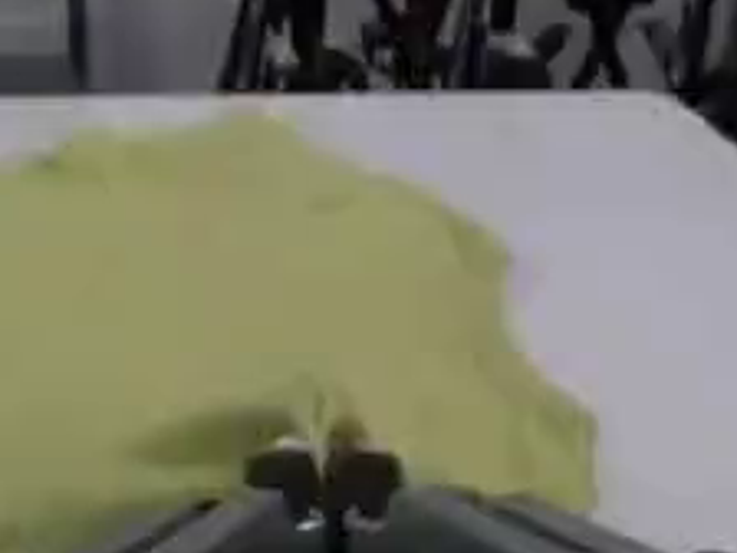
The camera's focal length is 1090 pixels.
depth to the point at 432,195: 24 in
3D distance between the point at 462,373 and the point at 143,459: 5 in
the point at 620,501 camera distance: 15 in
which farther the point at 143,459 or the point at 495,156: the point at 495,156
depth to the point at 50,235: 21 in
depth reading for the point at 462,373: 18 in
